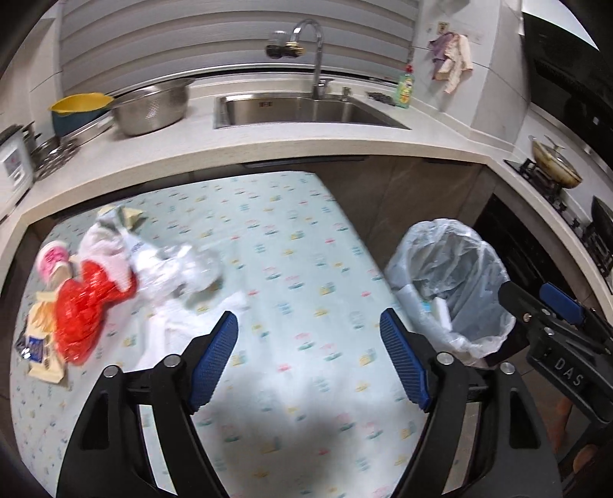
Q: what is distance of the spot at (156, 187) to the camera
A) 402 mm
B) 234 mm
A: A) 402 mm
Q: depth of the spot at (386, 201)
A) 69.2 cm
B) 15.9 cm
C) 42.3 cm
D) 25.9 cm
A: A) 69.2 cm
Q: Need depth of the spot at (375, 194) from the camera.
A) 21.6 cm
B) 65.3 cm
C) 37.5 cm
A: B) 65.3 cm
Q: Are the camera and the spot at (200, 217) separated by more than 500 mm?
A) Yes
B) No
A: B) No
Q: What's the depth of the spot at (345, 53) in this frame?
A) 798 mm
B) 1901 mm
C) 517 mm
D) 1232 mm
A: A) 798 mm
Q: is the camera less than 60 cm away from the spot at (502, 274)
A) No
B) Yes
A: B) Yes
